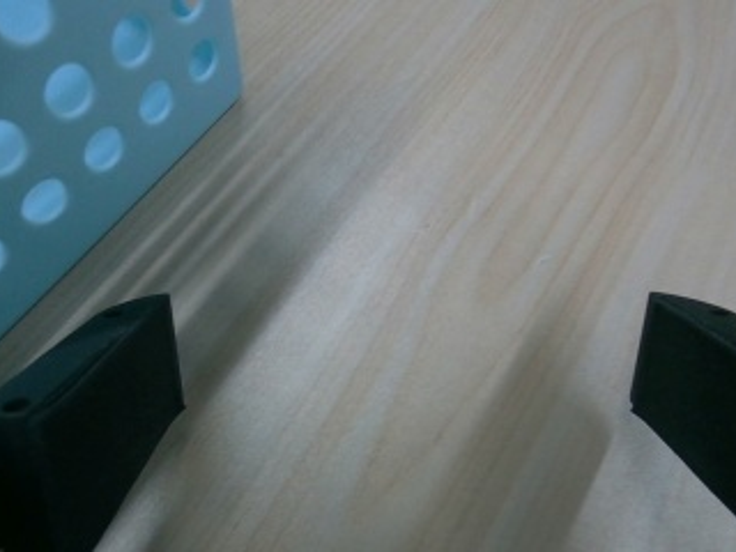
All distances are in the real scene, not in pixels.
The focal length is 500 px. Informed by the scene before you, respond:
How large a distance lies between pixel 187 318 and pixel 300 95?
68mm

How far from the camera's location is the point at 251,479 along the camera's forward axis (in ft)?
0.309

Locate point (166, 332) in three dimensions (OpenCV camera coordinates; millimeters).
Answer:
(-33, 9, 82)

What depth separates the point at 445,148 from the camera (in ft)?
0.428

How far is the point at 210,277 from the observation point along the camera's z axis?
0.111 metres

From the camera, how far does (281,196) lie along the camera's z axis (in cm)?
12.1

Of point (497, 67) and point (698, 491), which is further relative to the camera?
point (497, 67)

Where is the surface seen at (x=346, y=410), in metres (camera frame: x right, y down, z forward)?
(-0.004, 0.027, 0.100)

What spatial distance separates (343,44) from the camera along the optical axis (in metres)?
0.144

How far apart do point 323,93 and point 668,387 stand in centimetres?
10.7

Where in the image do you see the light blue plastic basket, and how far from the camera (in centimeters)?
(17,171), 8.2 centimeters

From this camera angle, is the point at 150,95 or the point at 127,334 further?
the point at 150,95

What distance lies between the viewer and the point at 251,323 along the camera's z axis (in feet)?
0.351

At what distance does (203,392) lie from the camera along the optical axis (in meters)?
0.100

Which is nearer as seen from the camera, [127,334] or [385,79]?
[127,334]

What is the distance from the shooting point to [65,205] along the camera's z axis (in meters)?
0.096

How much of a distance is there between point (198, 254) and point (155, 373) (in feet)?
0.133

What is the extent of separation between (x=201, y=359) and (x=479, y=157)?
0.084m
